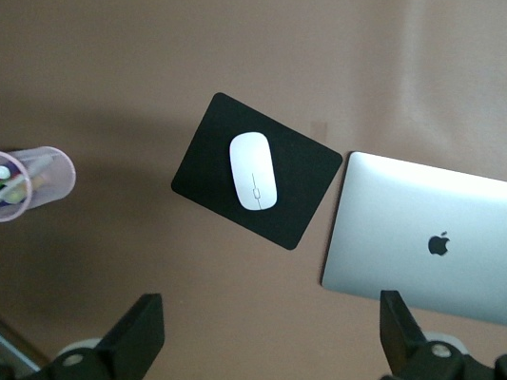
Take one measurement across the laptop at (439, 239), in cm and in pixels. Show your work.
Actual size ≈ 20.9 cm
Edges: (425, 308), (454, 171)
Size in the image = √((454 - 425)² + (308 - 171)²) = 140 px
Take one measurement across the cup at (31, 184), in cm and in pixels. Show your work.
Actual size ≈ 8.0 cm
Edges: (29, 149), (33, 207)
Size in the image = √((33 - 29)² + (207 - 149)²) = 58 px
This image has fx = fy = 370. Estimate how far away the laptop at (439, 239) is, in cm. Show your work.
Depth = focal length × actual size / size in the image = 370 × 20.9 / 140 = 55.2 cm
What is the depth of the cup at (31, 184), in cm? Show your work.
Depth = focal length × actual size / size in the image = 370 × 8.0 / 58 = 51.0 cm
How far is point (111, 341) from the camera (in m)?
0.116
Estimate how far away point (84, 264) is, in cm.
56.1
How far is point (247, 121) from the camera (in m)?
0.526
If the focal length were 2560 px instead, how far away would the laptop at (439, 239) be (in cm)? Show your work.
Depth = focal length × actual size / size in the image = 2560 × 20.9 / 140 = 382.2 cm
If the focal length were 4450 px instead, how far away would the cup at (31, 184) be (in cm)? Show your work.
Depth = focal length × actual size / size in the image = 4450 × 8.0 / 58 = 613.8 cm
